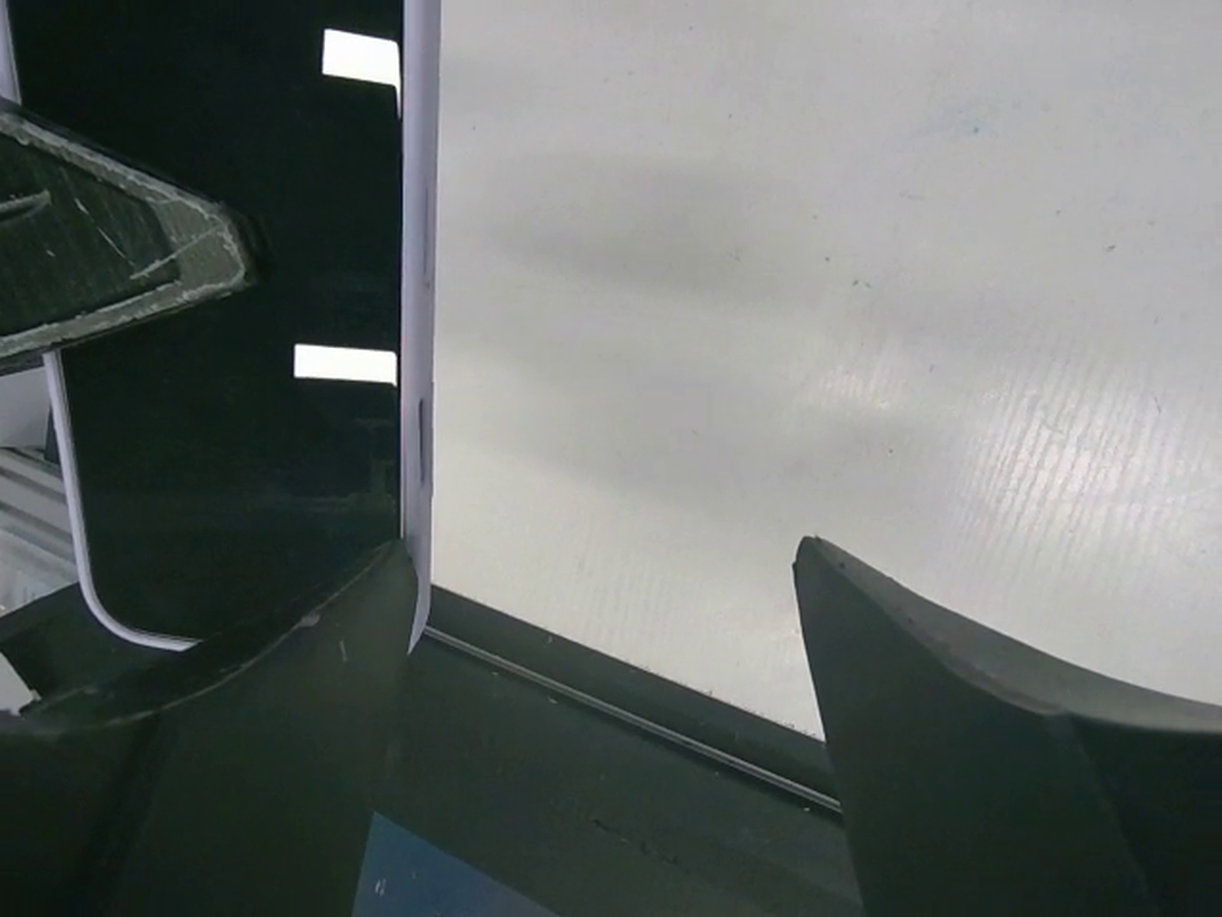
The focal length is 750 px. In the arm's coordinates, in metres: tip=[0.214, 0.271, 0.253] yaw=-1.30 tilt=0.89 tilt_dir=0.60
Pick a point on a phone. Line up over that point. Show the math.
Phone: at (243, 434)
Spot straight below the gripper: (794, 477)
Offset right in the image ≈ -0.065 m
Offset up in the image ≈ 0.024 m
Image right, in the arm's axes = (cos(yaw), sin(yaw)) = (cos(-1.30), sin(-1.30)) = (0.267, -0.964)
Image up, in the arm's axes = (-sin(yaw), cos(yaw)) = (0.964, 0.267)
Move = offset right * image right + offset up * image up = -0.065 * (0.267, -0.964) + 0.024 * (0.964, 0.267) = (0.006, 0.069) m
Goal = tip + move = (0.214, 0.271) + (0.006, 0.069) = (0.220, 0.340) m
Distance to move = sqrt(0.006^2 + 0.069^2) = 0.069 m
Already lined up (within 0.02 m)? 0.069 >= 0.02, so no
